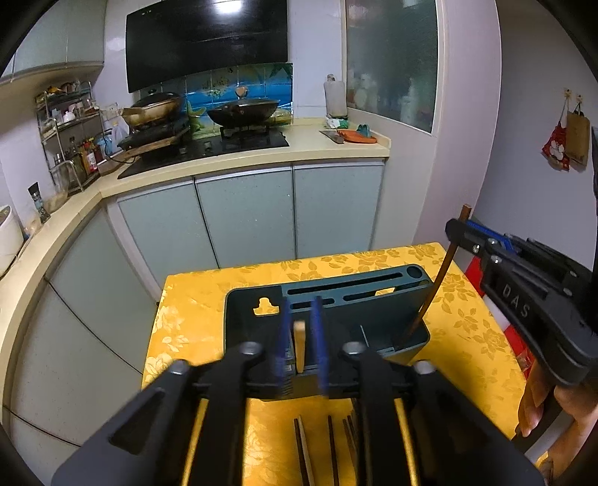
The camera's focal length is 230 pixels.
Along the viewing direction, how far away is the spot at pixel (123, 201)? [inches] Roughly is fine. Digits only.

29

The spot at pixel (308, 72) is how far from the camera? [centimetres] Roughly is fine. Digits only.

101

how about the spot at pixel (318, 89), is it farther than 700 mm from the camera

yes

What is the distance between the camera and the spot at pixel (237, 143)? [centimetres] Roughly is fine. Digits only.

88

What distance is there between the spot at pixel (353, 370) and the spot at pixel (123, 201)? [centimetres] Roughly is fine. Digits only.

100

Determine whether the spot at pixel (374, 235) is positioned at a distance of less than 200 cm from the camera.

yes

